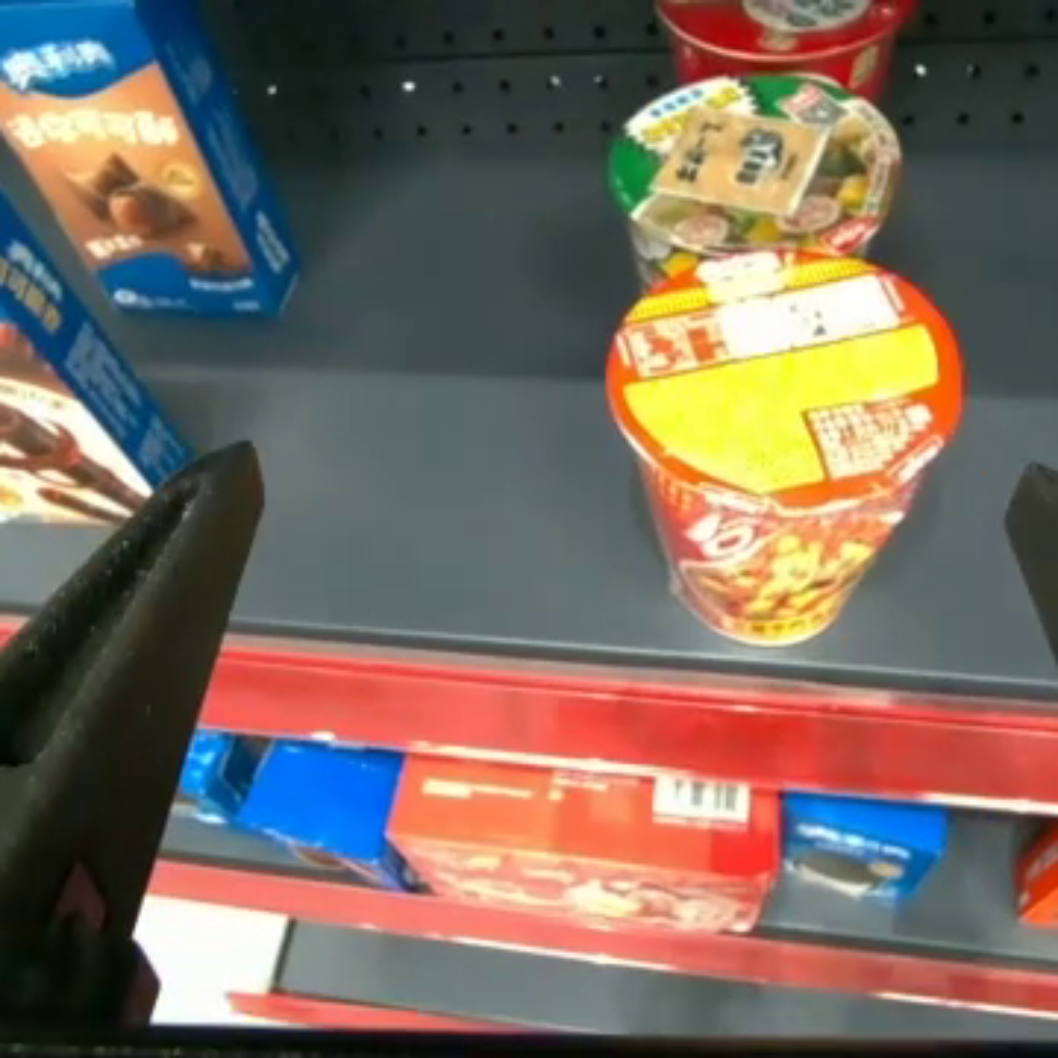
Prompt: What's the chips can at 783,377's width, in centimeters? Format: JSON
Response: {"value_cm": 8.7}

